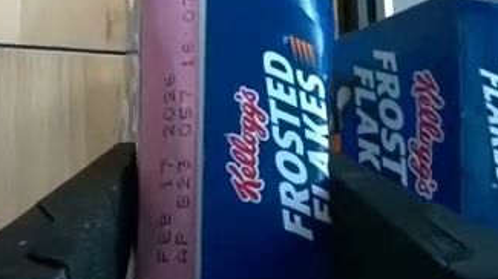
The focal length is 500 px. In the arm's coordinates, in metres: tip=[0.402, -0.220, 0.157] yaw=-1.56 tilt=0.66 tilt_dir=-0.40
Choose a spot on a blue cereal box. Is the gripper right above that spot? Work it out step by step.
Blue cereal box: at (233, 42)
Where the gripper would land: (230, 172)
Error right in the image ≈ -0.009 m
Error up in the image ≈ 0.022 m
Image right, in the arm's axes = (cos(yaw), sin(yaw)) = (cos(-1.56), sin(-1.56)) = (0.011, -1.000)
Image up, in the arm's axes = (-sin(yaw), cos(yaw)) = (1.000, 0.011)
Move = error right × image right + error up × image up = -0.009 × (0.011, -1.000) + 0.022 × (1.000, 0.011) = (0.022, 0.009) m
Goal = tip + move = (0.402, -0.220) + (0.022, 0.009) = (0.424, -0.211) m
Distance to move = √(0.022² + 0.009²) = 0.024 m
Lined up (within 0.02 m)? 0.024 ≥ 0.02, so no
